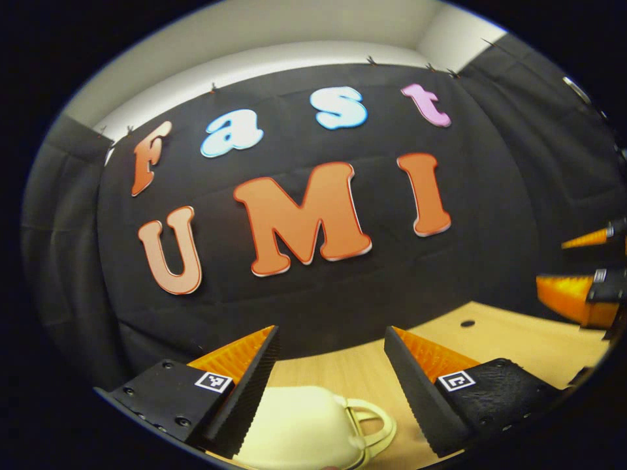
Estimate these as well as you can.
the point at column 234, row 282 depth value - 670 millimeters
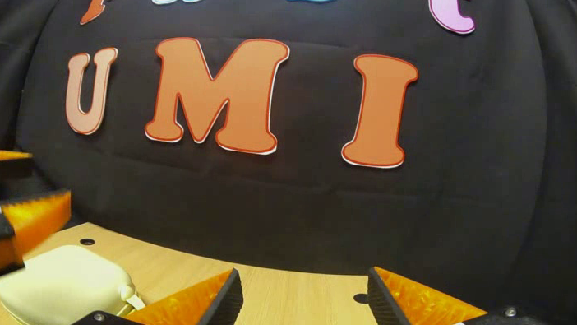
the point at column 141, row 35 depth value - 623 millimeters
